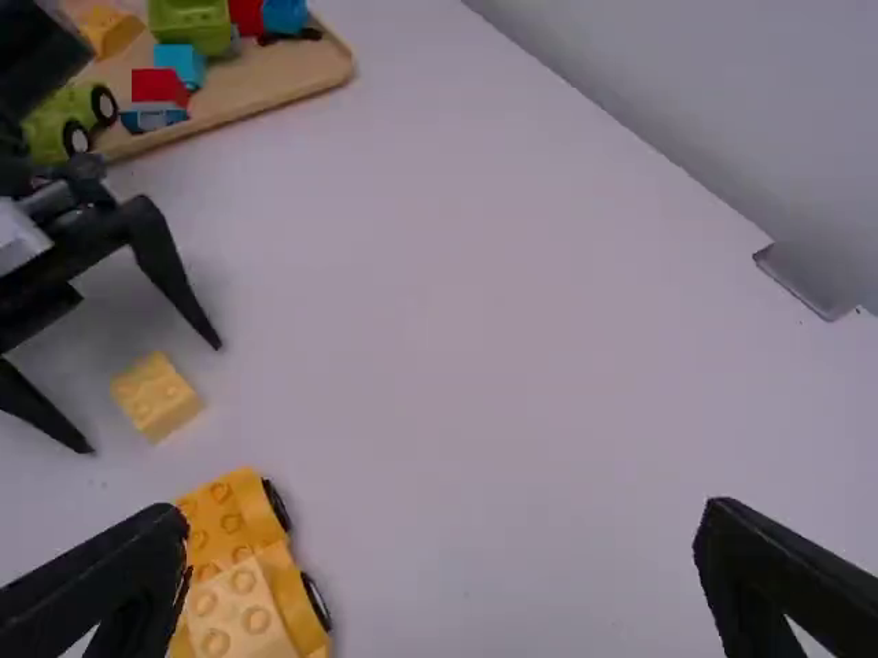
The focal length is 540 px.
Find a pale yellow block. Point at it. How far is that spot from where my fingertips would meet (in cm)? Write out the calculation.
Where the fingertips would meet: at (444, 532), depth ≈ 9.5 cm
Pale yellow block: at (157, 398), depth ≈ 28.0 cm
Ahead = object depth - fingertip depth = 28.0 - 9.5 = 18.5 cm
Right of the fingertips ≈ -14.9 cm
Down from the fingertips ≈ -0.2 cm
Distance = √(ahead² + right² + down²) = √(18.5² + (-14.9)² + (-0.2)²) = 23.8 cm
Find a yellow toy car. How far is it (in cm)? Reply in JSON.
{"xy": [251, 602], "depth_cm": 21.0}
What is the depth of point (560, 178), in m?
0.408
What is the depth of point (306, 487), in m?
0.273
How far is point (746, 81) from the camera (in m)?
0.372
